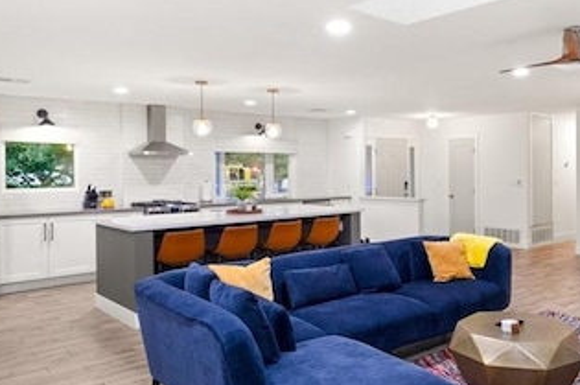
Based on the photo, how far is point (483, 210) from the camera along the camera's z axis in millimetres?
10067

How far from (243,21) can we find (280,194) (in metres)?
6.58

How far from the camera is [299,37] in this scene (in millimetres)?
4263

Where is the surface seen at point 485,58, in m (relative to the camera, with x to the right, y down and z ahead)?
(1.76, -1.21, 4.81)

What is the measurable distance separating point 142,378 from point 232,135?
5.98 m

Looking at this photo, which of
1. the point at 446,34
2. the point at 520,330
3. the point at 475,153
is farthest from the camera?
the point at 475,153

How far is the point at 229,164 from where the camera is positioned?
978 centimetres

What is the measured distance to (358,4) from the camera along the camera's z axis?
136 inches

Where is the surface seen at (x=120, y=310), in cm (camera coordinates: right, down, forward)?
(-156, 112, 574)

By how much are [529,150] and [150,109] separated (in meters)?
6.18

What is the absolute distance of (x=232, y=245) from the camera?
588cm

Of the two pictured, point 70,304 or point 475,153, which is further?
point 475,153

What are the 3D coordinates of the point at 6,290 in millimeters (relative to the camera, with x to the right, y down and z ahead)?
(-3277, 1147, 7357)

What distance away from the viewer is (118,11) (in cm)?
374

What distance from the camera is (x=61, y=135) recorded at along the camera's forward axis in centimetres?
823

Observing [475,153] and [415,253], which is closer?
[415,253]

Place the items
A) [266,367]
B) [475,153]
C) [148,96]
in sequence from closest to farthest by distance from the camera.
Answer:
[266,367] < [148,96] < [475,153]

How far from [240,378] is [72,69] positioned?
420 cm

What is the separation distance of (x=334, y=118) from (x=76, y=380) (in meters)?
7.25

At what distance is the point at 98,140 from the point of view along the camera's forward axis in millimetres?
8518

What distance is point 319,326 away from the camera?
374 centimetres

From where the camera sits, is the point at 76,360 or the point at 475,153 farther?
the point at 475,153

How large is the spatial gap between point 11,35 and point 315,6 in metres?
2.37
